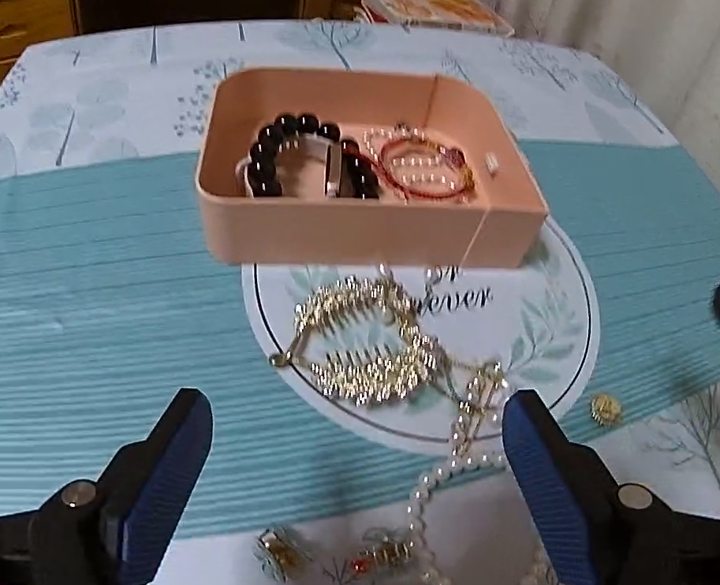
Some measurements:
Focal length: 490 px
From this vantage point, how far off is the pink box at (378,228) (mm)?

About 236 mm.

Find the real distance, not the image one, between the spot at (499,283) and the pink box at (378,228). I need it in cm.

Around 8.2 cm.

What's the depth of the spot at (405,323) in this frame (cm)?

It's roughly 23.7 cm from the lens.

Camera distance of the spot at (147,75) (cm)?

Depth: 34.5 cm.

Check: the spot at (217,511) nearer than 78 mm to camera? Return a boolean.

false

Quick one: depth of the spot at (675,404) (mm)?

The depth is 237 mm.

